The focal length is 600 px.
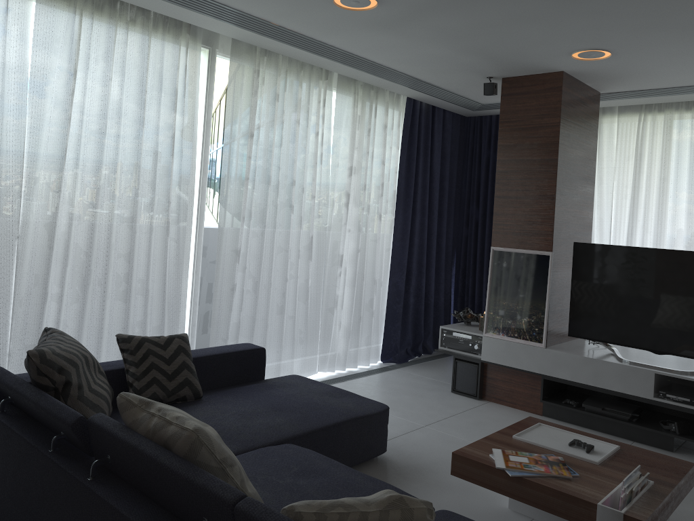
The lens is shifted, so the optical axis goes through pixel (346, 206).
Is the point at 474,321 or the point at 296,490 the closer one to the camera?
the point at 296,490

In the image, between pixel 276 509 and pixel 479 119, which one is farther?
pixel 479 119

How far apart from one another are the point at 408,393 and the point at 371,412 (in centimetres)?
152

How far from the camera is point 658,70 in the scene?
4277mm

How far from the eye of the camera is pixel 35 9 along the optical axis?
3316mm

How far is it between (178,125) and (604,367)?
331 cm

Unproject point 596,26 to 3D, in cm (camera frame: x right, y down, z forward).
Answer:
(144, -104, 345)

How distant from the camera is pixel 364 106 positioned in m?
5.38

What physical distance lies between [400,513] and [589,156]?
4052 millimetres

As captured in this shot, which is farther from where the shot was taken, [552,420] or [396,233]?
[396,233]

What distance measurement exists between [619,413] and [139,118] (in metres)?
3.70

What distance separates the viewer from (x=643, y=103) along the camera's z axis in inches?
210

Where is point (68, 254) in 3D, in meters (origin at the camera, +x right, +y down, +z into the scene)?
(-1.62, 0.28, 3.49)

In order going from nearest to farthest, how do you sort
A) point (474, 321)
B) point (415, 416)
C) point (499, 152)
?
point (415, 416) → point (499, 152) → point (474, 321)

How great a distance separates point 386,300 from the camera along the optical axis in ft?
18.8

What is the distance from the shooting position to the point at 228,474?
1860 mm

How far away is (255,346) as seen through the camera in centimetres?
378

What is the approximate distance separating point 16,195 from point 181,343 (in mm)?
1212

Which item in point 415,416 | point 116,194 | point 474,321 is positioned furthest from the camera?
point 474,321

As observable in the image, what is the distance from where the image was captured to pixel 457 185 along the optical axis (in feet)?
21.6

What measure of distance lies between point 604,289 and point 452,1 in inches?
94.1

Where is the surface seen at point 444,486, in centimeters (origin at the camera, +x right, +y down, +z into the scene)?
(51, 145, 311)

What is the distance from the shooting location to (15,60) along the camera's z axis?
3.25m
